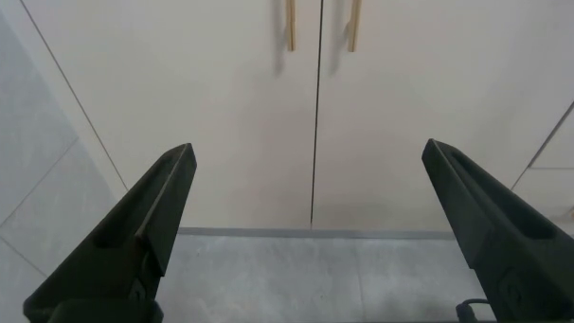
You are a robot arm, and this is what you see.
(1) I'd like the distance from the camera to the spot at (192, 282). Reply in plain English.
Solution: Looking through the camera, the spot at (192, 282) is about 73.9 centimetres away.
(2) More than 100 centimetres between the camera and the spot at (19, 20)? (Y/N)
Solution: N
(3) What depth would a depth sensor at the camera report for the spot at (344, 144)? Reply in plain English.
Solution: The spot at (344, 144) appears at a camera distance of 54.1 centimetres.
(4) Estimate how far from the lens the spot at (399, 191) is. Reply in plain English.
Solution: The spot at (399, 191) has a depth from the camera of 62.4 centimetres.
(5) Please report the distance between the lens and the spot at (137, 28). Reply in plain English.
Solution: The z-distance from the camera to the spot at (137, 28) is 41.1 centimetres.
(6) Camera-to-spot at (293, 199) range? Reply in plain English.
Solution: The z-distance from the camera to the spot at (293, 199) is 64.3 centimetres.
